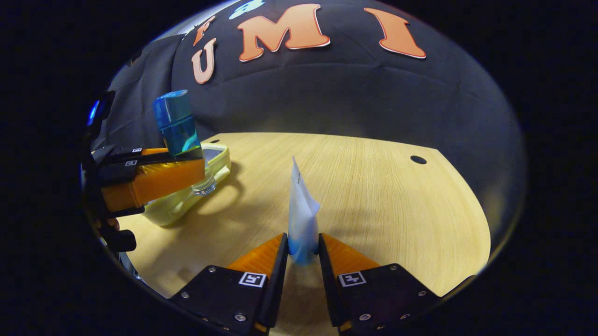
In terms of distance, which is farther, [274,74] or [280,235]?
[274,74]

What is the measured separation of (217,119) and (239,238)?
69.9 cm

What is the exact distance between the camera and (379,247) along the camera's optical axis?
0.164 metres

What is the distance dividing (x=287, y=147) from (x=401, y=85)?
0.428 meters

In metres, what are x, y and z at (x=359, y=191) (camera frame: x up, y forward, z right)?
(-0.041, 0.267, 0.110)

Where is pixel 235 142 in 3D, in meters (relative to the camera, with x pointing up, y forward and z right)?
(0.140, 0.557, -0.267)

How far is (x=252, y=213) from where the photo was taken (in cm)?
24.1

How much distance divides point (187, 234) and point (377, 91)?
617 mm

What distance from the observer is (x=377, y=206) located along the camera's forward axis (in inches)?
9.05

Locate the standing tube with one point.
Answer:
[301,219]

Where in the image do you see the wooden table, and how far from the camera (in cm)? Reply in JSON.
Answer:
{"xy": [373, 186], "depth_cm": 27.3}

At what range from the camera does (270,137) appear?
0.550 metres

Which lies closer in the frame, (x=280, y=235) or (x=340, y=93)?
(x=280, y=235)

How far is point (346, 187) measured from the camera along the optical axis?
281mm

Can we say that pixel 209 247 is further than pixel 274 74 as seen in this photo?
No

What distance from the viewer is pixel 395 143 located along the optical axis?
1.420 ft

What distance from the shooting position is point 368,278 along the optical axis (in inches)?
2.30

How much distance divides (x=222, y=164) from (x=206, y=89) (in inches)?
22.42

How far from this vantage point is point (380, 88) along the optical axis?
1.102 feet
